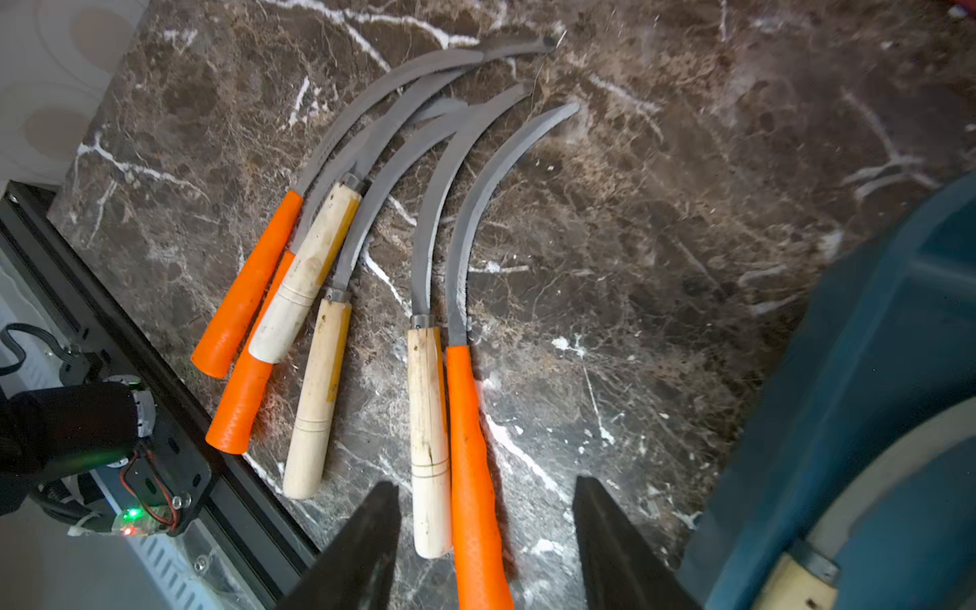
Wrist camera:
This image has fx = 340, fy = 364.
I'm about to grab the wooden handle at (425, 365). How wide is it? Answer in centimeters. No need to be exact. 2
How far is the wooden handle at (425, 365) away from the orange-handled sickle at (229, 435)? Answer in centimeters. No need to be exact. 16
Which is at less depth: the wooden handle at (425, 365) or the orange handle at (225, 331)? wooden handle
